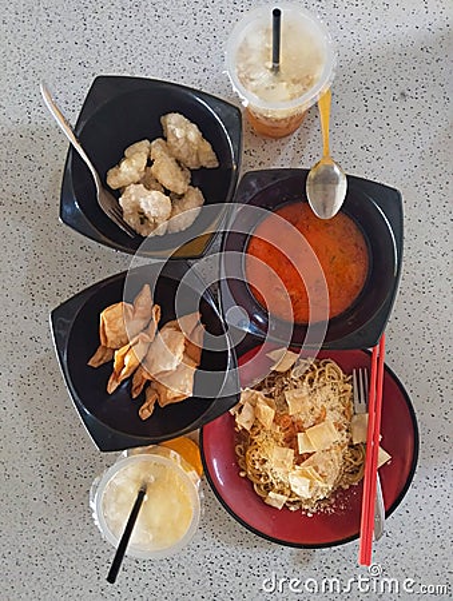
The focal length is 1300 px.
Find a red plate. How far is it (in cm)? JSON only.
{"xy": [345, 500], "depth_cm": 130.4}
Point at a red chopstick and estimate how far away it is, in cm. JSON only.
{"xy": [372, 452], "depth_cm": 124.9}
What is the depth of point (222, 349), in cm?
126.0
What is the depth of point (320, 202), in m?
1.22
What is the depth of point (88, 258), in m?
1.32
